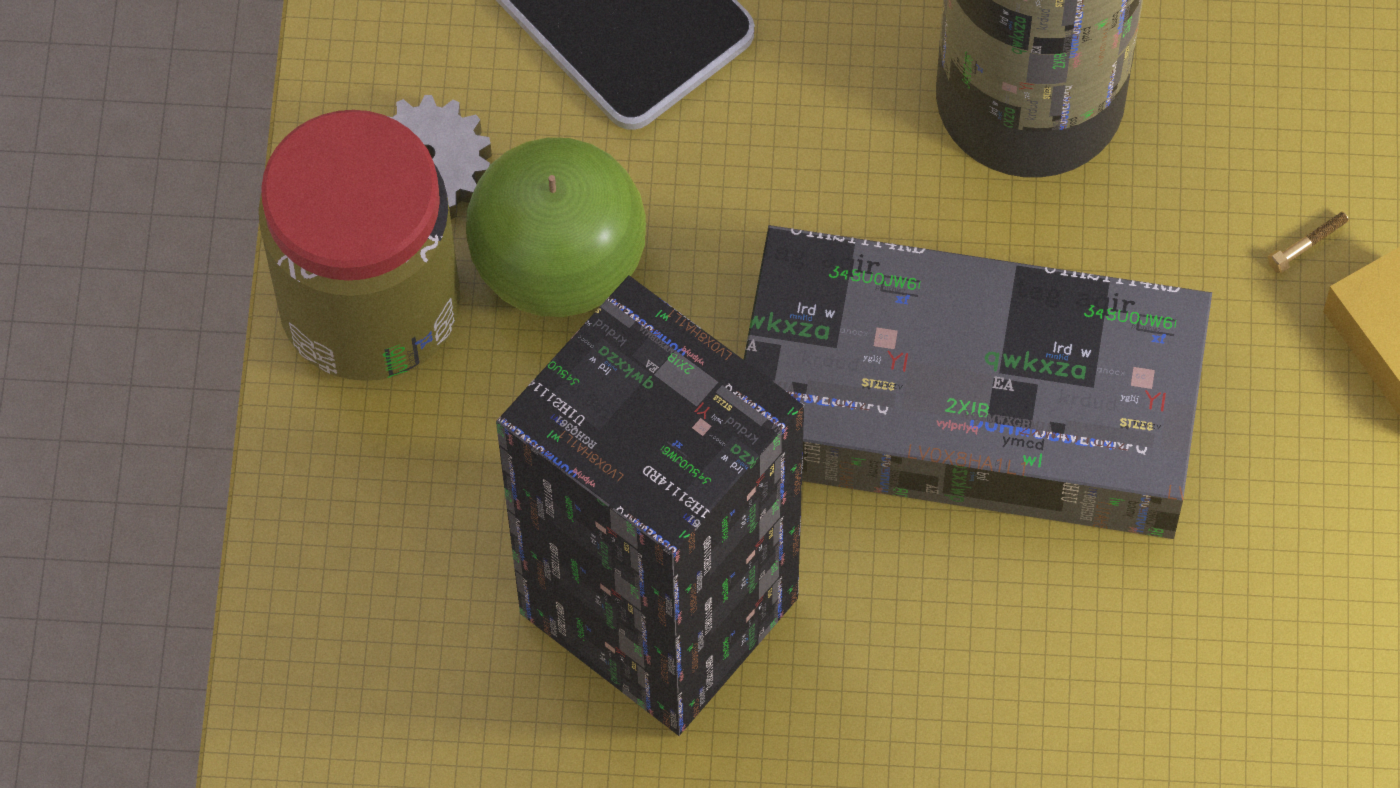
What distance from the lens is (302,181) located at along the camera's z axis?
1.67 metres

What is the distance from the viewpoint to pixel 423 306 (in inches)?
67.03

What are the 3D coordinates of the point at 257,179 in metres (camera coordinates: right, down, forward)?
(-0.249, -0.121, 2.530)

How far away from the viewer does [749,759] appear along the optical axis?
1.68 m

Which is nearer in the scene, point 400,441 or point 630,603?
point 630,603

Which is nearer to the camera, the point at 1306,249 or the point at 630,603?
the point at 630,603

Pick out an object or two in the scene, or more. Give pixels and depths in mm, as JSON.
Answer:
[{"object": "box", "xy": [654, 503], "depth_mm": 1525}, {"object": "jar", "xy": [359, 245], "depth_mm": 1655}]

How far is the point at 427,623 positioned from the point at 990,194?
0.28m

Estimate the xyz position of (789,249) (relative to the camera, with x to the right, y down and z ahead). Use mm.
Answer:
(34, -55, 1724)

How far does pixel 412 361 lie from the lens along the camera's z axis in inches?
68.35

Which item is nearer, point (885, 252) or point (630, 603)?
point (630, 603)

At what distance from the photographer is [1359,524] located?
1.72 metres

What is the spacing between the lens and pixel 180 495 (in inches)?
96.55

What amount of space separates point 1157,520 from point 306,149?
35.0 cm

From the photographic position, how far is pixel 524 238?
1706 millimetres

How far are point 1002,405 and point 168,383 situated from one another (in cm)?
88.3

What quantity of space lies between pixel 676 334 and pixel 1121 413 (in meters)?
0.22

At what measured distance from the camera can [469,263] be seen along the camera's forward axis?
5.798 ft
